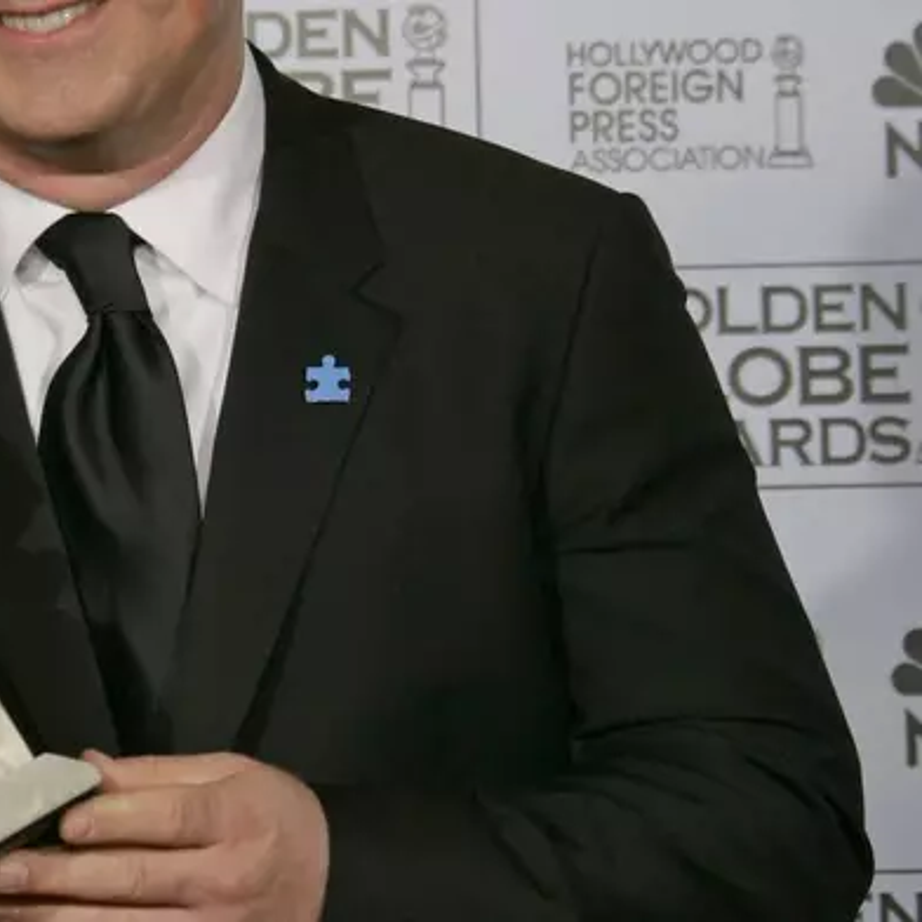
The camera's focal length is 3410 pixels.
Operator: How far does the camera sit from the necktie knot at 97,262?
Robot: Depth: 1.72 m.
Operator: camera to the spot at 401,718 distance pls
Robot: 1.67 m.
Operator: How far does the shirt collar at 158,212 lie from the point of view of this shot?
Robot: The depth is 1.74 m.
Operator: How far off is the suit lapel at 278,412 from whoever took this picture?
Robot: Roughly 1.68 m from the viewpoint.
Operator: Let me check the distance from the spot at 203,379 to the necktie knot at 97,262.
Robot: Approximately 0.08 m.
